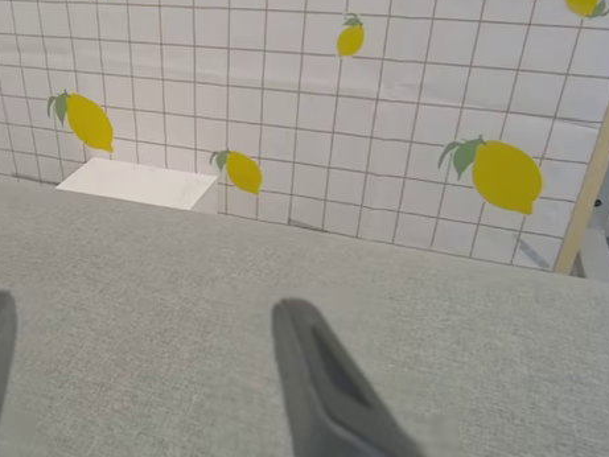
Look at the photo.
point column 142, row 406 range from camera	27.2 centimetres.
point column 37, row 46 range from camera	93.8 centimetres.
camera range to point column 237, row 188	98.3 centimetres.
depth to point column 558, row 119	84.4 centimetres.
point column 476, row 346 distance to camera	33.8 centimetres.
